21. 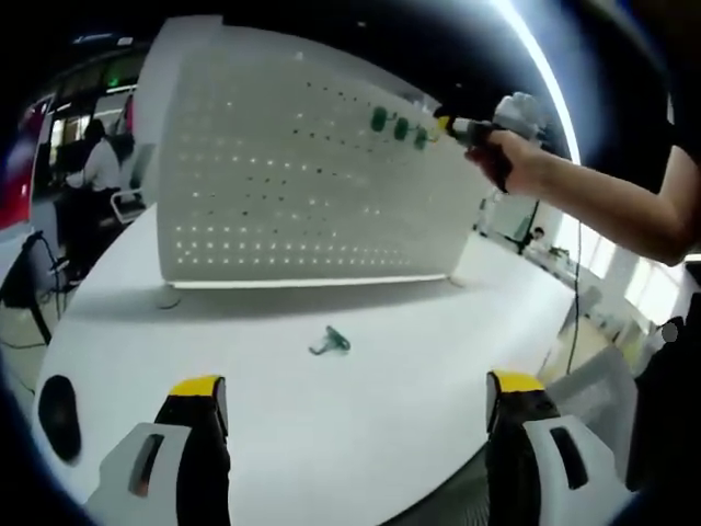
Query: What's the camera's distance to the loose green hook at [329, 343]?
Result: 11.8 in
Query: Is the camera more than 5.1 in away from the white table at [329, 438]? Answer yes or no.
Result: yes
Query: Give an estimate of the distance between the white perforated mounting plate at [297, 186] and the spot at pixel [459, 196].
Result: 15.5 in
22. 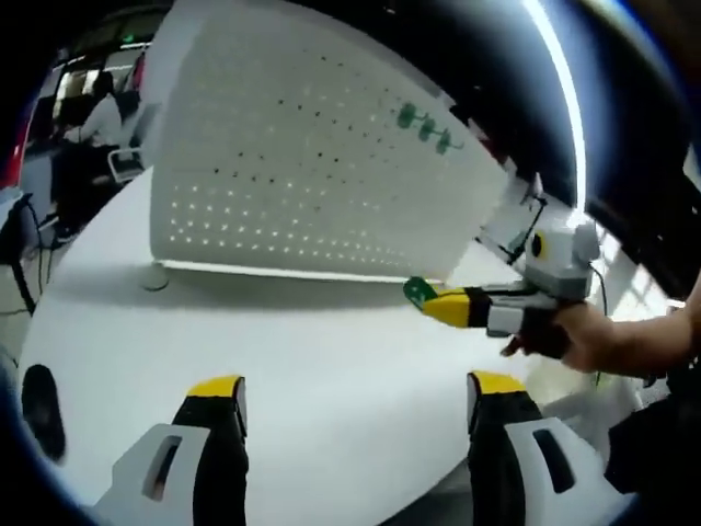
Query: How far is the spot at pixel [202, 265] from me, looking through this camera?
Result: 12.2 in
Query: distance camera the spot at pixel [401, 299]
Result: 19.0 in
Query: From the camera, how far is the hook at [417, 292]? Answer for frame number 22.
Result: 8.4 in
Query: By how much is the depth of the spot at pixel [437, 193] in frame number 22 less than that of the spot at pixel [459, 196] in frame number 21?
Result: 3.3 in
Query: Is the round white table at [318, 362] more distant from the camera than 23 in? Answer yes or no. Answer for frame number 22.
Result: no
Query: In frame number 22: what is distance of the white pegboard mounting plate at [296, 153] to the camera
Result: 10.7 in
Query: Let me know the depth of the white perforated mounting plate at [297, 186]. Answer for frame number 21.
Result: 12.9 in
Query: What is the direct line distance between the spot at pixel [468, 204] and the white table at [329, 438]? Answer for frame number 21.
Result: 23.1 in
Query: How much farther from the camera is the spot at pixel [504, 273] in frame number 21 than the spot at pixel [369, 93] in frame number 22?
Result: 26.2 in
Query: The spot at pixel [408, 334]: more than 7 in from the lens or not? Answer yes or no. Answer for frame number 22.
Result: yes
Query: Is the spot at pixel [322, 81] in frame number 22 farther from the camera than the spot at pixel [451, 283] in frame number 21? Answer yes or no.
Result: no
